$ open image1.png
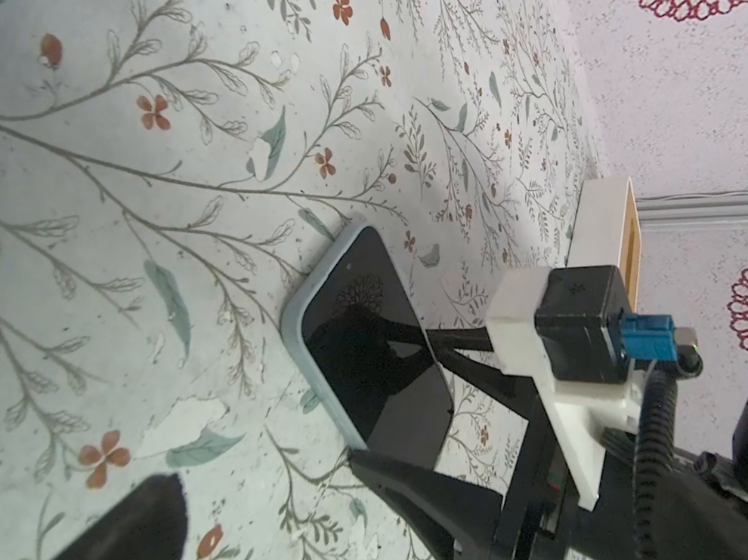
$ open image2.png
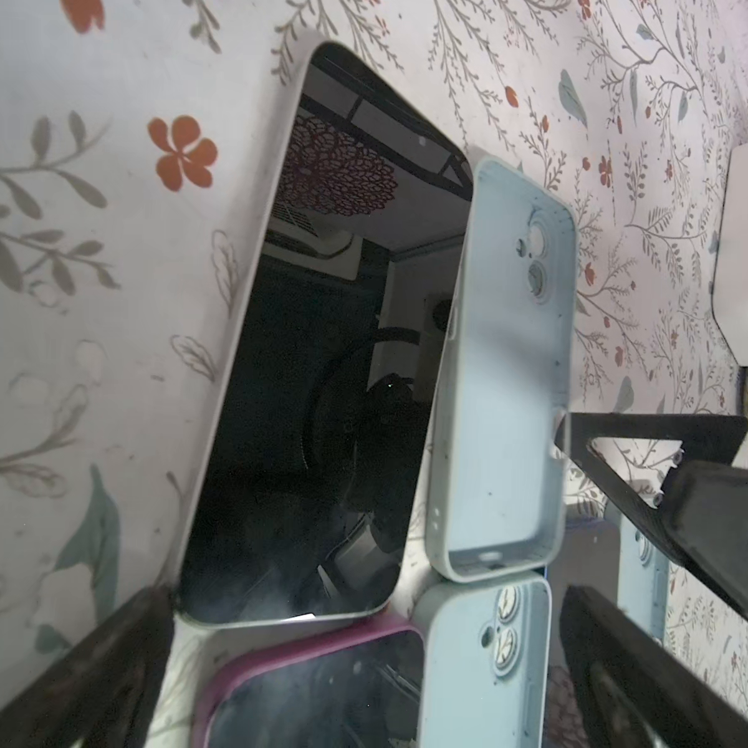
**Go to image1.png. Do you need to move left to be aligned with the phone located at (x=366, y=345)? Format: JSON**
{"result": true}

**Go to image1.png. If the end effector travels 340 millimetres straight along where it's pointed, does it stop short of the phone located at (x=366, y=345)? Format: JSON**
{"result": false}

